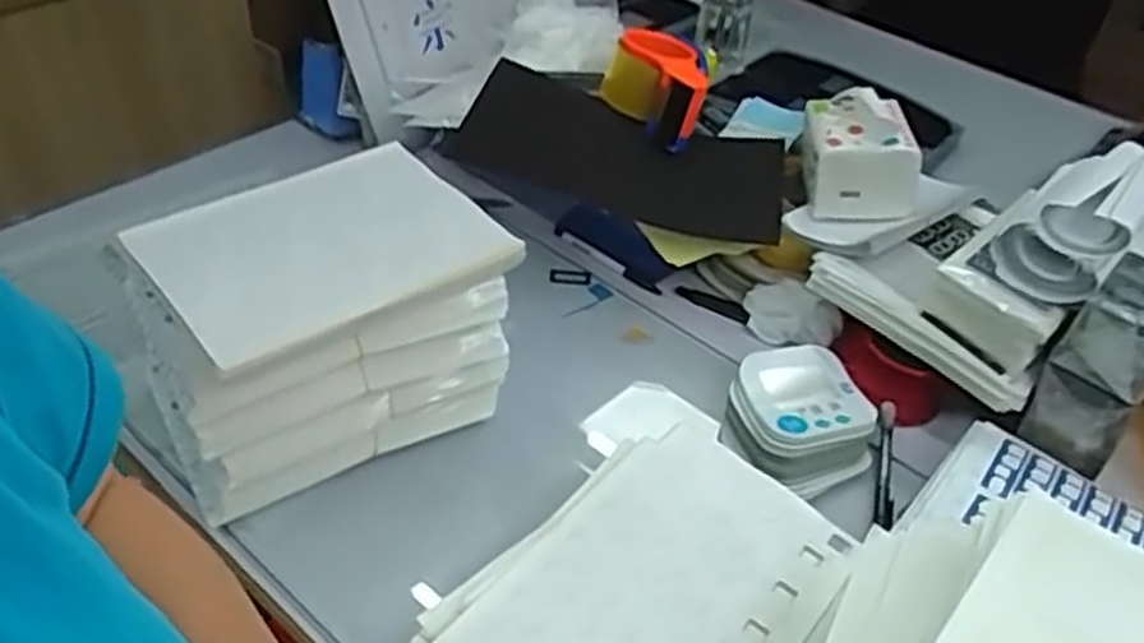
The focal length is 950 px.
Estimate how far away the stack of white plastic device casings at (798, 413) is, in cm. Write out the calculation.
Edge pixels: (721, 424), (876, 424)
Actual size ≈ 12.2 cm
Size in the image = 876 - 721 = 155 px
Depth = focal length × actual size / size in the image = 950 × 12.2 / 155 = 74.8 cm
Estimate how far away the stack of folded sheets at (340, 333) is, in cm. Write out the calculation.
Edge pixels: (147, 386), (523, 242)
Actual size ≈ 28.9 cm
Size in the image = √((523 - 147)² + (386 - 242)²) = 403 px
Depth = focal length × actual size / size in the image = 950 × 28.9 / 403 = 68.1 cm
